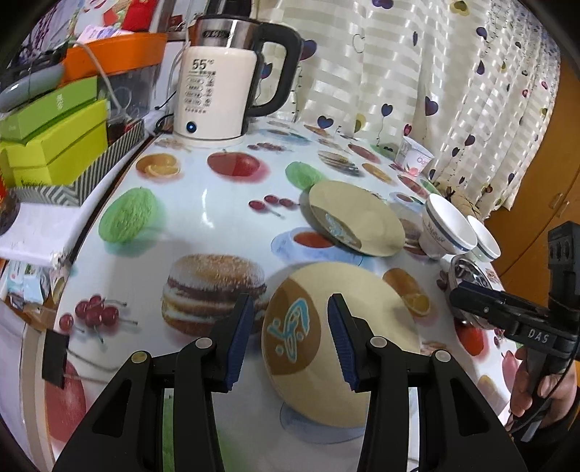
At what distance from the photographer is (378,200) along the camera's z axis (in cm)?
33.9

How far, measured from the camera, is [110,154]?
0.771 ft

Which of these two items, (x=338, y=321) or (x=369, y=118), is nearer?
(x=338, y=321)

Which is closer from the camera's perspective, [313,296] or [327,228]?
[313,296]

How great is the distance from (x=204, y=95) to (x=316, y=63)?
12.65 inches

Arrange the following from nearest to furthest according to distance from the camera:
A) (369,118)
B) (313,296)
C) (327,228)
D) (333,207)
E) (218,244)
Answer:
(313,296), (218,244), (327,228), (333,207), (369,118)

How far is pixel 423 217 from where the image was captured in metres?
0.298

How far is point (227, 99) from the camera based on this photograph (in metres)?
0.292

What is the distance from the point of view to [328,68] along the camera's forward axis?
420 mm

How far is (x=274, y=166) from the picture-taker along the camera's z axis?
351 millimetres

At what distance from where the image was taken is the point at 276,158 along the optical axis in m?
0.372

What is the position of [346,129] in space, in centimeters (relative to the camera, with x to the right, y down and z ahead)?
(17.5, -34.5, 59.3)

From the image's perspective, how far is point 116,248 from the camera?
17.6cm

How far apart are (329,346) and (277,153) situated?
337 millimetres

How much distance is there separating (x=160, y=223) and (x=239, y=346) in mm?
187

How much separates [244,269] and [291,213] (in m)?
0.106

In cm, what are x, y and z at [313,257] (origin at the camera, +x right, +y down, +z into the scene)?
(2.7, 1.5, 24.2)
